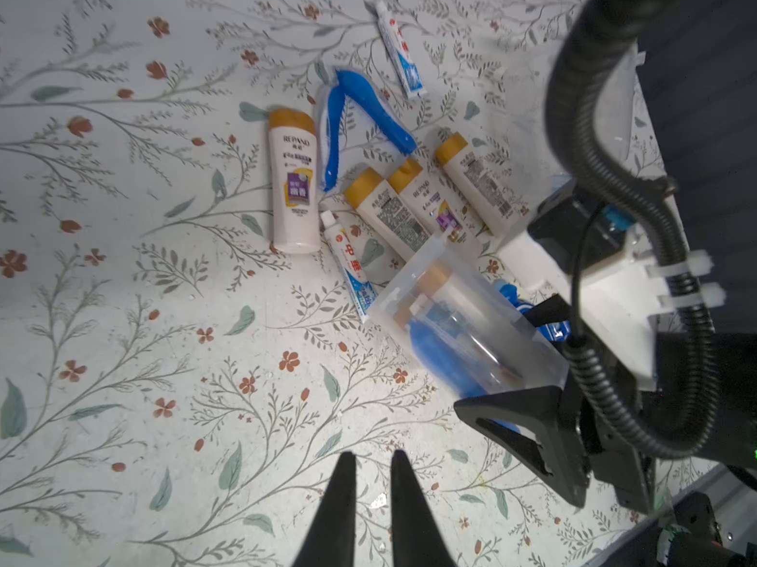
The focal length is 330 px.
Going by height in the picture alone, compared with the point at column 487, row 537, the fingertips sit higher.
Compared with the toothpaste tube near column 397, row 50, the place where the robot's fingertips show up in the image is lower.
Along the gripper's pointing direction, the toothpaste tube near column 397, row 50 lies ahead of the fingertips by 36 cm.
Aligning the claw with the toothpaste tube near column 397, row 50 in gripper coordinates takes 3 cm to the right and 14 cm up.
